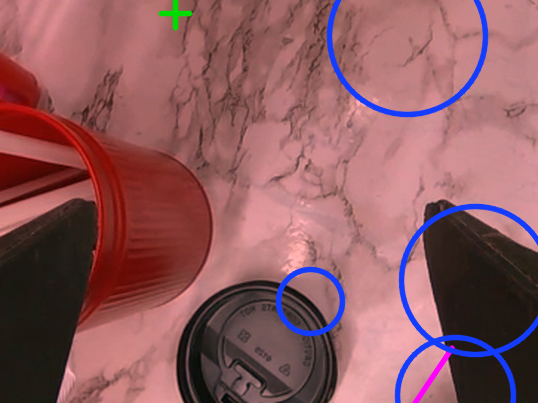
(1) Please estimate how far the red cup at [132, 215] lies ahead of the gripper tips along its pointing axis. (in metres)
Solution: 0.062 m.
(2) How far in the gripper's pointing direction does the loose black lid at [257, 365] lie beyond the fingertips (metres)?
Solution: 0.038 m.
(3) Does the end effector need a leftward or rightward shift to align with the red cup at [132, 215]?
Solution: Left.
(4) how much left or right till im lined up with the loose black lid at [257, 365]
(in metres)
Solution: Left: 0.009 m.
